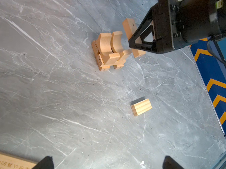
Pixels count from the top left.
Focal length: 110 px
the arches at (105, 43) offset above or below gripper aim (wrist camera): 0.072m up
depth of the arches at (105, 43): 0.269m
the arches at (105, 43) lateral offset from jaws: 0.004m to the left
